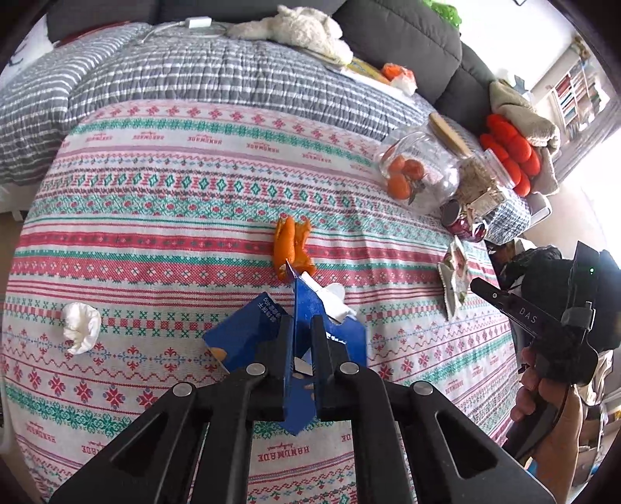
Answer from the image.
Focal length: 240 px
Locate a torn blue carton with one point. (x=248, y=333)
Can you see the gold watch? No.
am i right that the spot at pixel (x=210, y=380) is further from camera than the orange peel No.
